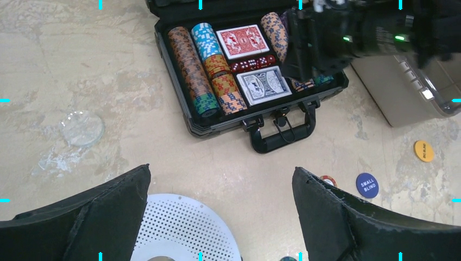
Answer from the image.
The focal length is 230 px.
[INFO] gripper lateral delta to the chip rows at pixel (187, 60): 7 cm to the left
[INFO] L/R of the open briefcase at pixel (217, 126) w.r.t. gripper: Left
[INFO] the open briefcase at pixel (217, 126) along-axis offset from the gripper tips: 16 cm
